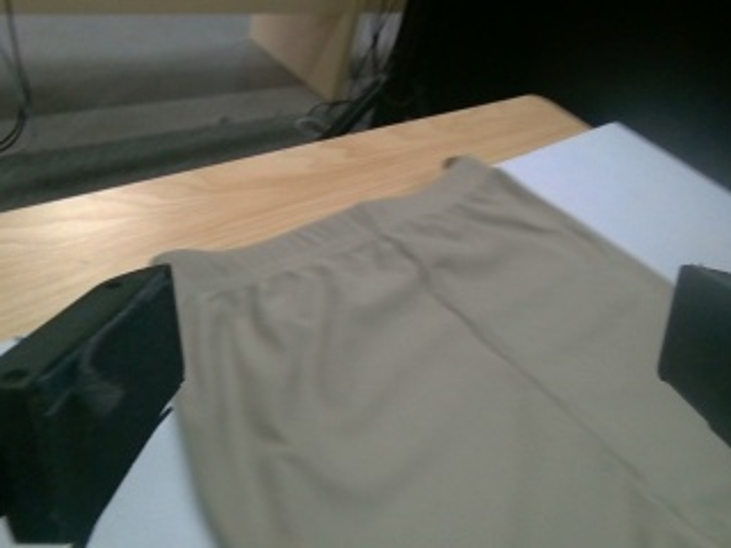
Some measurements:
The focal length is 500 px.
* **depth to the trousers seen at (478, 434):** 22.8 centimetres
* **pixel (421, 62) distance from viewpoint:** 151.7 centimetres
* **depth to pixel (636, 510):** 21.9 centimetres
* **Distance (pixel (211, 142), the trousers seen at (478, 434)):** 158.1 centimetres
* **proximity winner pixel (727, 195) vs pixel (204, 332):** Pixel (204, 332)
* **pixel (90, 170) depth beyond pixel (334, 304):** 112.2 centimetres
